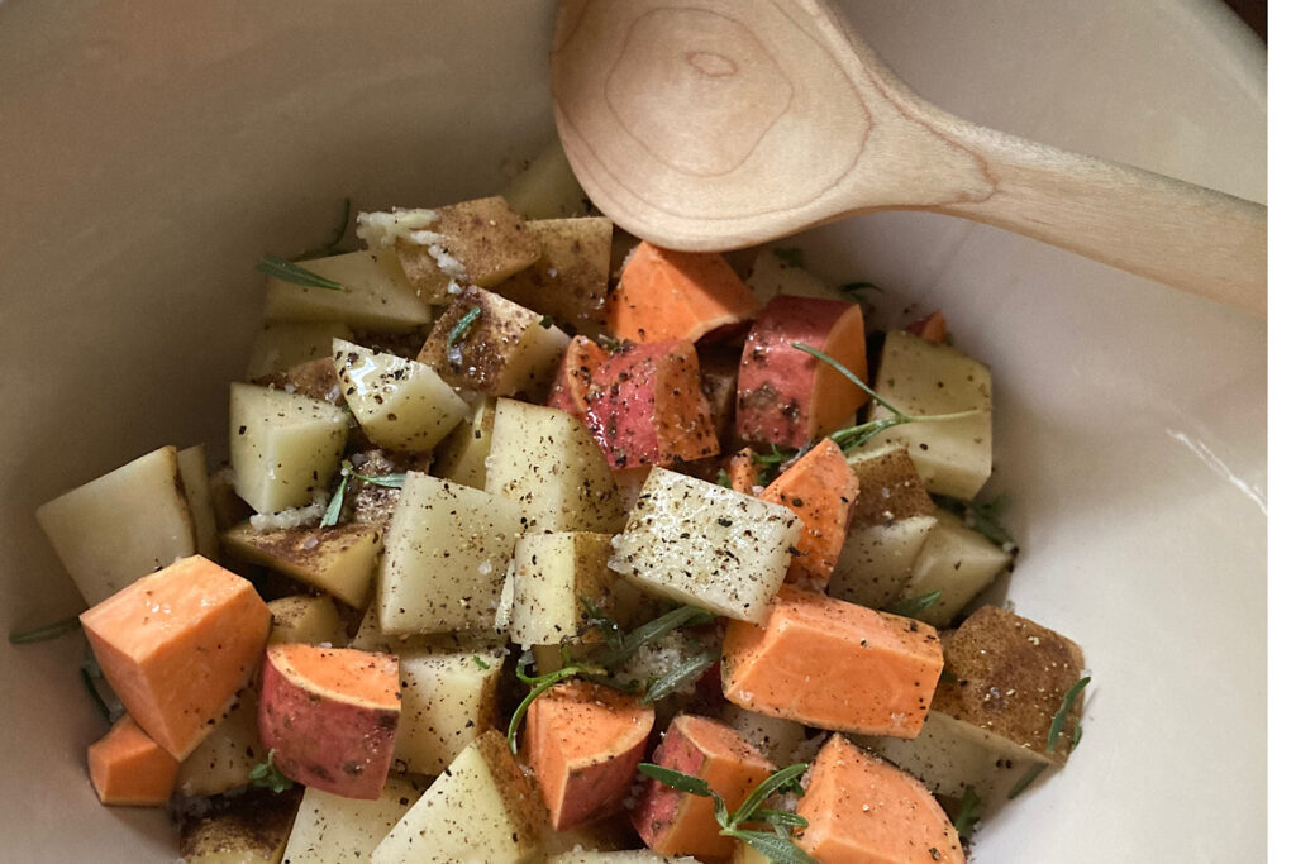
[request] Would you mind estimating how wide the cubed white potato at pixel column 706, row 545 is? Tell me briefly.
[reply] It's about 1.1 inches across.
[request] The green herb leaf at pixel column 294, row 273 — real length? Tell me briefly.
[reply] Probably 0.7 inches.
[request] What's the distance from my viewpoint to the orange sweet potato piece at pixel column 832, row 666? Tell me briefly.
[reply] Close to 10.0 inches.
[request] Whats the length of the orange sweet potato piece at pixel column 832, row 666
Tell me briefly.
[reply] 1.5 inches end to end.
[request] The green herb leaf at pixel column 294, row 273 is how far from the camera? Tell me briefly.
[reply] About 10.9 inches.
